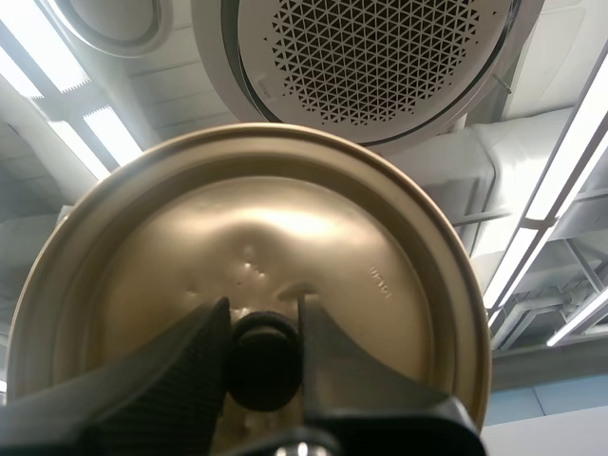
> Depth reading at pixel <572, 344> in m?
4.79 m
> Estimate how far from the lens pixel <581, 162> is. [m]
1.50 m
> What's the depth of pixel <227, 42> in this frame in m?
0.97 m
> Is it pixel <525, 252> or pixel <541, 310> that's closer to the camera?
pixel <525, 252>
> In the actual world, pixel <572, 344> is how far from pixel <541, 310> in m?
1.80 m
